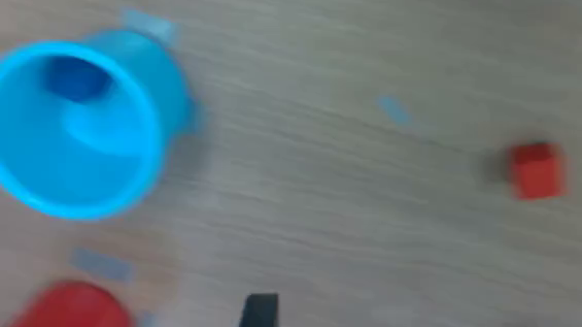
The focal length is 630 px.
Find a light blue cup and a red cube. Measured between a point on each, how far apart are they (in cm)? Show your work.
Light blue cup: pixel (78, 160), depth ≈ 38.9 cm
Red cube: pixel (537, 163), depth ≈ 36.6 cm
Offset across the image ≈ 27.4 cm
Depth offset = 38.9 - 36.6 = 2.3 cm
Straight-line distance = sqrt(offset across the image^2 + depth offset^2) = sqrt(27.4^2 + 2.3^2) = 27.5 cm
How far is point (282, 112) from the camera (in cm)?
39.5
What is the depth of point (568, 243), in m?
0.409
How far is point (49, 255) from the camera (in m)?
0.444
